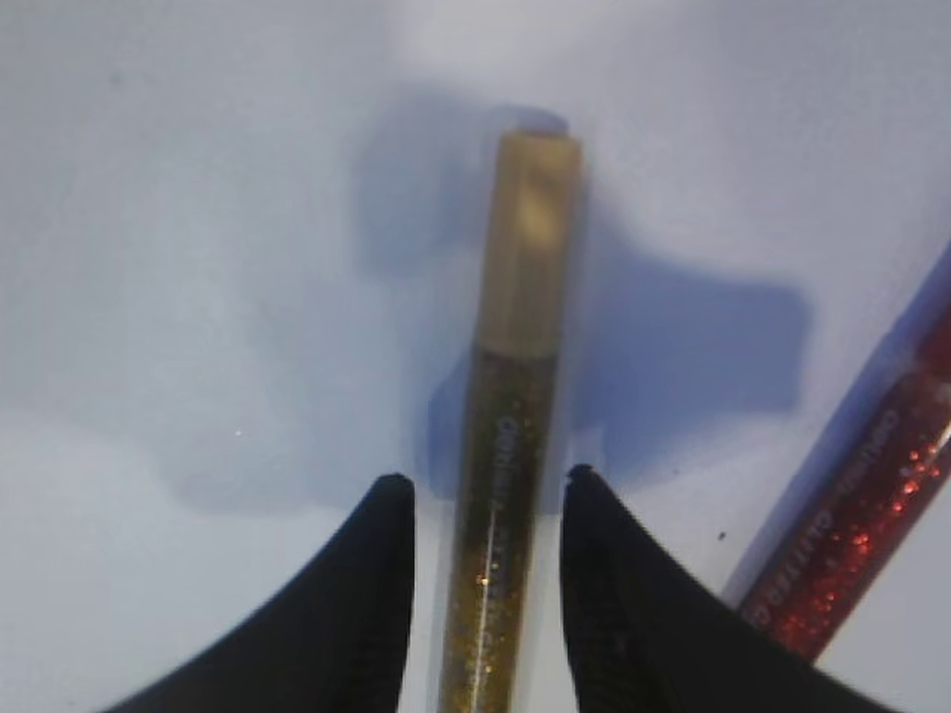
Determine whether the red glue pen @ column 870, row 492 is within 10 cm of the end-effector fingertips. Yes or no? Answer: Yes.
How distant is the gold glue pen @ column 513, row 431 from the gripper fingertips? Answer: Estimated at 1.7 cm.
